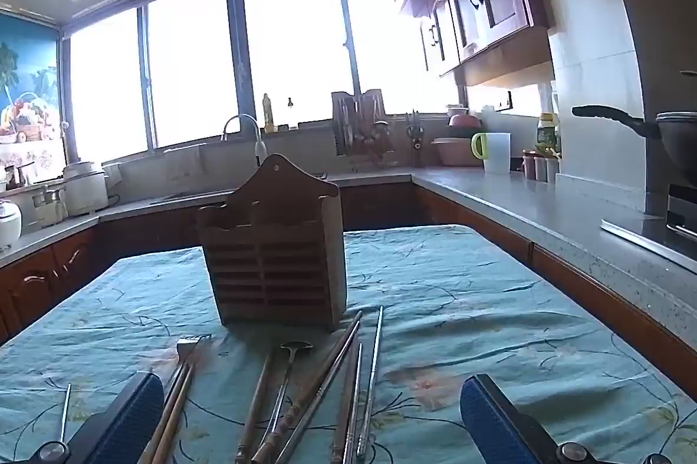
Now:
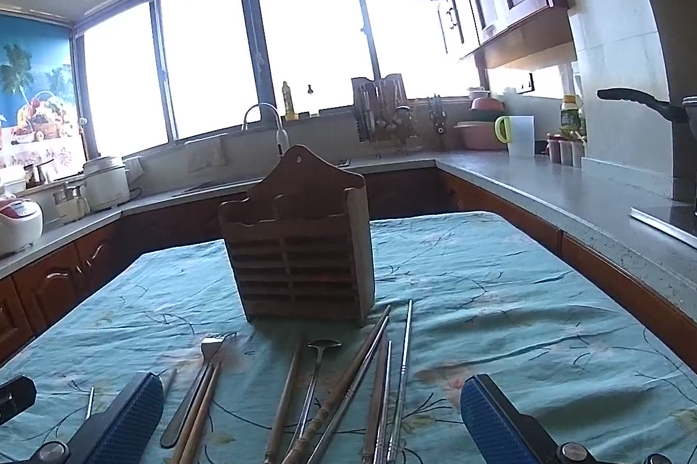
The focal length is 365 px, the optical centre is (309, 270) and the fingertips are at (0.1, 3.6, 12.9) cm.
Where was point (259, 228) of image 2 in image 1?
[236, 232]
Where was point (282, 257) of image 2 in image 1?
[257, 262]
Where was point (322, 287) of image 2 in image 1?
[295, 291]
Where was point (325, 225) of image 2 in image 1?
[300, 232]
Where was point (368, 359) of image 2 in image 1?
[339, 360]
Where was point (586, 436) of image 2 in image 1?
[554, 431]
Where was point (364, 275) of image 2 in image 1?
[336, 281]
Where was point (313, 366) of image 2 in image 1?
[285, 366]
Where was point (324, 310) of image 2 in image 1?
[296, 313]
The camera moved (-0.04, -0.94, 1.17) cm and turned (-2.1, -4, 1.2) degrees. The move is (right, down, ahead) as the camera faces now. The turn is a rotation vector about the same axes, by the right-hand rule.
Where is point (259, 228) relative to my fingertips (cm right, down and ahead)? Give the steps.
Match in image 1: (236, 232)
Lens distortion: small
With the camera's turn undone = (236, 232) rotated by (2.1, 4, -1.2) degrees = (261, 220)
Shift in y = 220 - 228 = -8 px, too small to triangulate
Depth by eye ≈ 36.9 cm
Right of the camera = (x - centre x) * depth / focal length = (259 - 309) * 36.9 / 365 = -5.1 cm
Down from the camera = (y - centre y) * depth / focal length = (228 - 270) * 36.9 / 365 = -4.2 cm
Offset = (right, down, depth) - fingertips = (-5.1, -4.2, 36.9) - (0.1, 3.6, 12.9) = (-5.2, -7.8, 24.0) cm
If I closed now, would that point be between the fingertips? no
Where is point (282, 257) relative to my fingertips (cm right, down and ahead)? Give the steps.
Match in image 1: (257, 262)
Lens distortion: small
With the camera's turn undone = (257, 262) rotated by (2.1, 4, -1.2) degrees = (282, 250)
Shift in y = 250 - 257 = -7 px, too small to triangulate
Depth by eye ≈ 37.3 cm
Right of the camera = (x - centre x) * depth / focal length = (282 - 309) * 37.3 / 365 = -2.8 cm
Down from the camera = (y - centre y) * depth / focal length = (257 - 270) * 37.3 / 365 = -1.3 cm
Offset = (right, down, depth) - fingertips = (-2.8, -1.3, 37.3) - (0.1, 3.6, 12.9) = (-2.9, -4.9, 24.4) cm
If I closed now, would that point be between the fingertips? no
